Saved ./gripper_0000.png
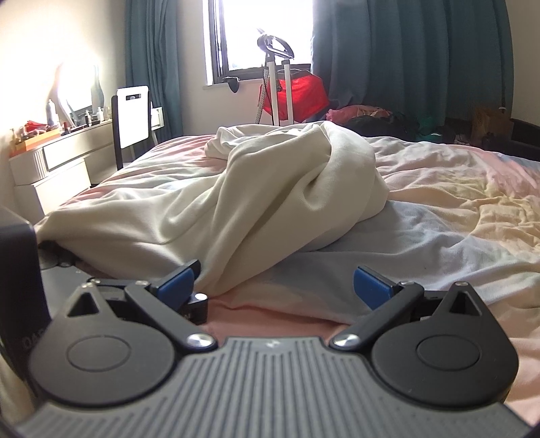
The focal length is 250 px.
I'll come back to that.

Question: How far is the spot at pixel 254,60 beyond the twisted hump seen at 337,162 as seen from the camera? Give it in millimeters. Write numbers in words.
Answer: One thousand four hundred nine millimetres.

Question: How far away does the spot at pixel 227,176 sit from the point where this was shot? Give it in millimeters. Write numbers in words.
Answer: Two hundred seventy millimetres.

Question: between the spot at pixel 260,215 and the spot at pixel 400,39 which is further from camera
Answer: The spot at pixel 400,39.

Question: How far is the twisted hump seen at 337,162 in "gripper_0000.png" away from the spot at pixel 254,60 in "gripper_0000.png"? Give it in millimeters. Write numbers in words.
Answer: One thousand eight hundred four millimetres.

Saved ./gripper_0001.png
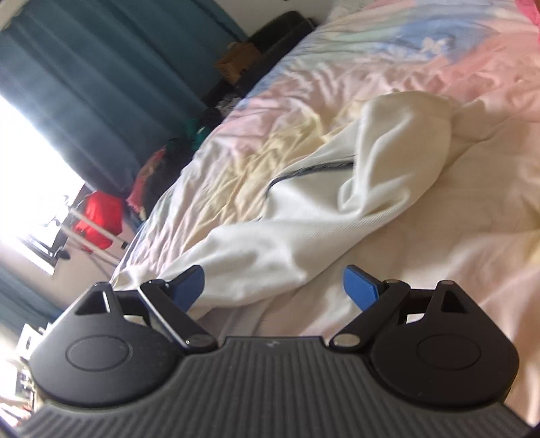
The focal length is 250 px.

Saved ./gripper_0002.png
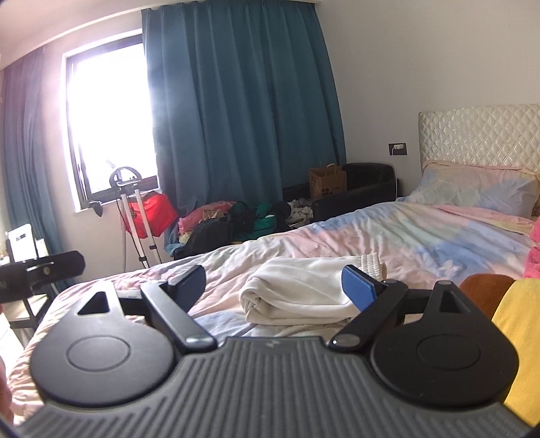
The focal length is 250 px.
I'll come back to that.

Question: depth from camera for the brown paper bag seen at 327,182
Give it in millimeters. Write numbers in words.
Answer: One thousand eight hundred forty-three millimetres.

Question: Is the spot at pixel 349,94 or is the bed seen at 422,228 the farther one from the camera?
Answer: The spot at pixel 349,94.

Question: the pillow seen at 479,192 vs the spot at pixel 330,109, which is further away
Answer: The spot at pixel 330,109.

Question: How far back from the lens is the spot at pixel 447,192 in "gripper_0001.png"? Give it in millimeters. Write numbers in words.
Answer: One hundred ninety-six millimetres.

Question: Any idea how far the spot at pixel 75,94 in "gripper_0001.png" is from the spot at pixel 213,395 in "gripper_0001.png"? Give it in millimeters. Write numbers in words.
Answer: One thousand eight hundred sixty-three millimetres.

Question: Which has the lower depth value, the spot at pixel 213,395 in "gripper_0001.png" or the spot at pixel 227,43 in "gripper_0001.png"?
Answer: The spot at pixel 213,395 in "gripper_0001.png".

